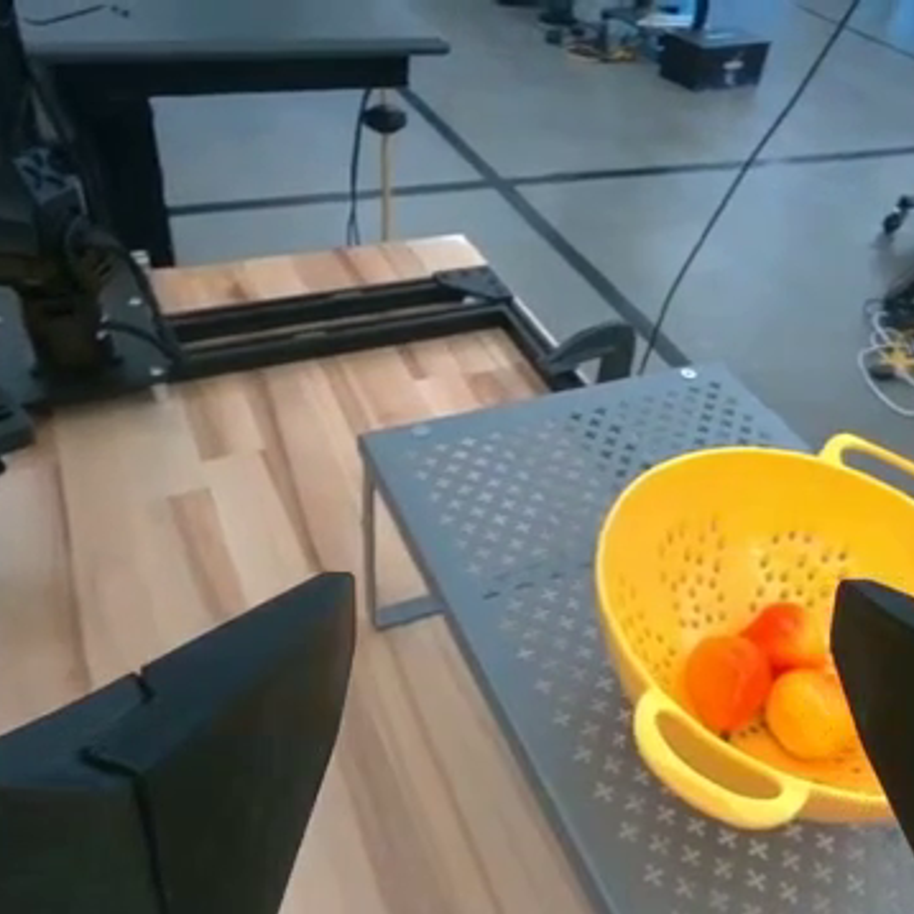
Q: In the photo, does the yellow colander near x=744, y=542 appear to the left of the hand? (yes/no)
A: No.
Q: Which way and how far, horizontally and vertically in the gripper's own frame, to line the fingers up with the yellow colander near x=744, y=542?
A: The gripper should go 7.9 cm right and 9.8 cm down.
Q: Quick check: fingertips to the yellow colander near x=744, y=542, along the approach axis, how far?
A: Something like 22.4 cm.
